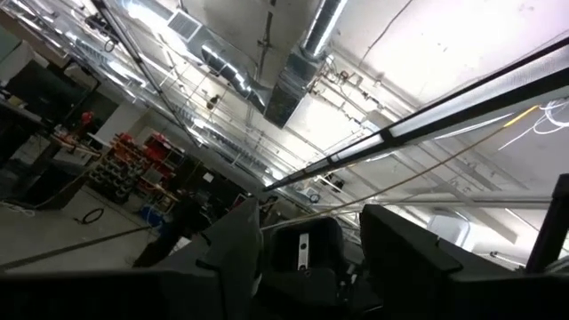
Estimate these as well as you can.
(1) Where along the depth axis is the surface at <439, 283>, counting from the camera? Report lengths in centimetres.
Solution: ~6.1cm.
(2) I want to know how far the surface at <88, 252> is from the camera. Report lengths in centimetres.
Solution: ~332.7cm.
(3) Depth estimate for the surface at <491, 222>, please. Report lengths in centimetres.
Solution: ~339.4cm.
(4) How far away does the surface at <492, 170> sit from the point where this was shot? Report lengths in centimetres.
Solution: ~282.2cm.
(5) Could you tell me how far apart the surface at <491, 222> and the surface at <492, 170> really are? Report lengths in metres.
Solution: ~0.945m.
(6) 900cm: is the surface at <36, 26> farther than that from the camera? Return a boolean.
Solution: False
